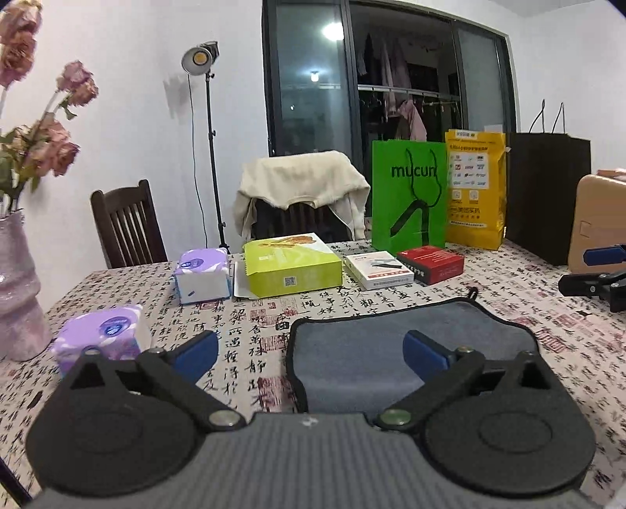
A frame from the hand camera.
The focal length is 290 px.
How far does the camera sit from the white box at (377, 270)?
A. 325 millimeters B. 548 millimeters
B
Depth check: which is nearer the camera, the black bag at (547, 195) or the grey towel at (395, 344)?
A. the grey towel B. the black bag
A
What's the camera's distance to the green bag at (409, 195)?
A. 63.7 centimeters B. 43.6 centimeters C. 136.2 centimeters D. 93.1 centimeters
A
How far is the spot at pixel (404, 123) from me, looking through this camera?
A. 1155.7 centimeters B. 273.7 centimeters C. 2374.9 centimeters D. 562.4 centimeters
B
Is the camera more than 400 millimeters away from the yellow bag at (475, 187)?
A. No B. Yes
B
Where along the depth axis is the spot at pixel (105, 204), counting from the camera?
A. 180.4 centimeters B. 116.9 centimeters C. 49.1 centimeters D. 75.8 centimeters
D
